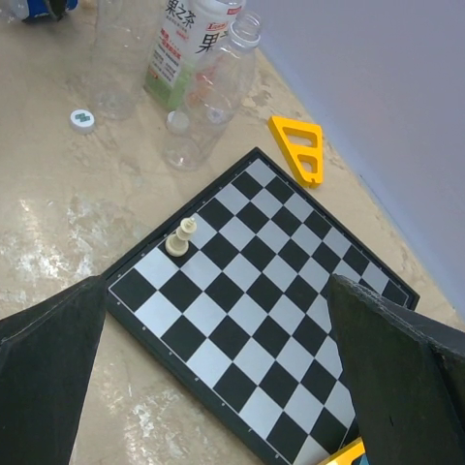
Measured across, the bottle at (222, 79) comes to 6.0 cm.
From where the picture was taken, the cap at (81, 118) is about 47.5 cm away.
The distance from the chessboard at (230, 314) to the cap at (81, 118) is 30.2 cm.
